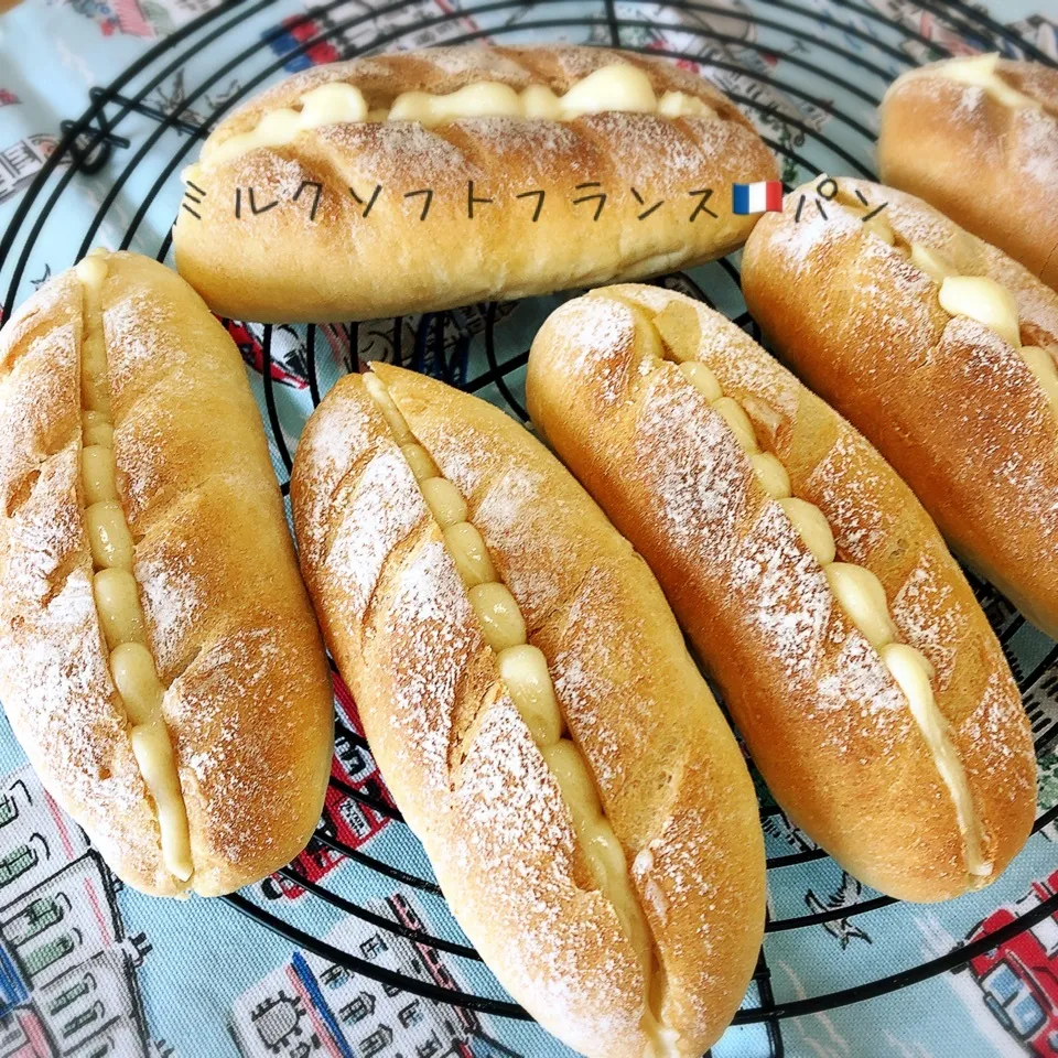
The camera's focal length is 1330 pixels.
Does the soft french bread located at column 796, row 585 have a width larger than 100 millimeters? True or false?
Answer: False.
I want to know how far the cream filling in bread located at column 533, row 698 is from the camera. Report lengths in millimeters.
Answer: 263
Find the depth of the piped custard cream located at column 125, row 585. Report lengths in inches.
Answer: 10.8
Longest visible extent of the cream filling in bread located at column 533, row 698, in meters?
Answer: 0.148
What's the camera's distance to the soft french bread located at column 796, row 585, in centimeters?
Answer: 27.5
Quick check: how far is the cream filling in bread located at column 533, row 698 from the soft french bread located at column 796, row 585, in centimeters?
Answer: 6.0
